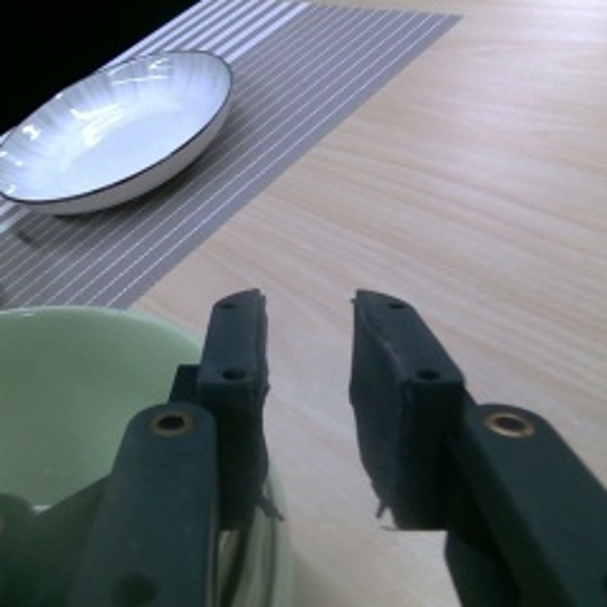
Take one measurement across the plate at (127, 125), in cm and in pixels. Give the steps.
Physical span ≈ 17.3 cm
Edge pixels: (4, 195), (231, 72)
Span in pixels = √((231 − 4)² + (195 − 72)²) = 258 px
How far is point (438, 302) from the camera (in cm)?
23.4
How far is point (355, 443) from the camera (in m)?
0.204
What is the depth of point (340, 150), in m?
0.327
